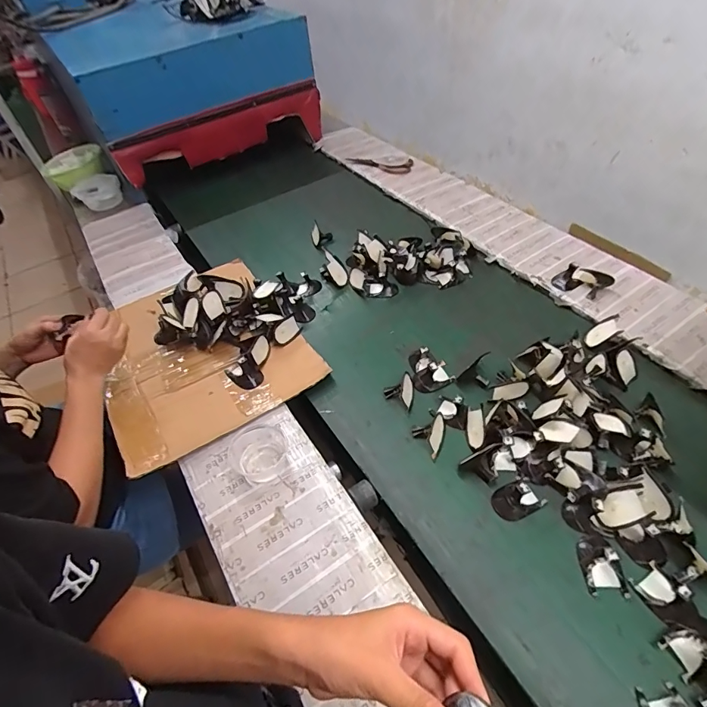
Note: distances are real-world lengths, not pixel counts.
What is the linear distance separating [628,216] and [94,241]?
1.835m

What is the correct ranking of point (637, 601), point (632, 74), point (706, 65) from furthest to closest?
point (632, 74), point (706, 65), point (637, 601)

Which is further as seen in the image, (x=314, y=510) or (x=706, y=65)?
(x=706, y=65)

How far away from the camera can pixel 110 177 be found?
1299 mm

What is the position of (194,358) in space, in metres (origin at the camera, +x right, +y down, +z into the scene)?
(-0.314, 0.010, 0.833)

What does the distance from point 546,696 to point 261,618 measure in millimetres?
363

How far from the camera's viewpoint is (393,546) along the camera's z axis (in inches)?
27.02

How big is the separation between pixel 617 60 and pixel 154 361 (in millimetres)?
1691

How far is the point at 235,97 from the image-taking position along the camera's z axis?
1369 millimetres

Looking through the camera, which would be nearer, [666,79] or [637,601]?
[637,601]

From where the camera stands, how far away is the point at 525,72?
1639mm

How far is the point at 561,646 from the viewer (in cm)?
49.9

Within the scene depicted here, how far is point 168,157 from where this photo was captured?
4.246 ft

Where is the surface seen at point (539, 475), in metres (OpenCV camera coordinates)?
(0.282, 0.186, 0.639)

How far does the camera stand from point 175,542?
0.820 meters

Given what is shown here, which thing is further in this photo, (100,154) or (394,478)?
(100,154)

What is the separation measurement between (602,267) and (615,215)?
93.1cm

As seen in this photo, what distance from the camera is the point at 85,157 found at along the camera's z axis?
1.369m

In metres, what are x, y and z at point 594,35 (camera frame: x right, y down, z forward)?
(0.805, -1.061, 1.406)

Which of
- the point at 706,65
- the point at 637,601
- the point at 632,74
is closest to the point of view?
the point at 637,601

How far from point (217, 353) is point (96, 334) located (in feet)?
0.696

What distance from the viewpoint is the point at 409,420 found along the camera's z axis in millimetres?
726

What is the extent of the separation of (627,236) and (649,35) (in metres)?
0.635
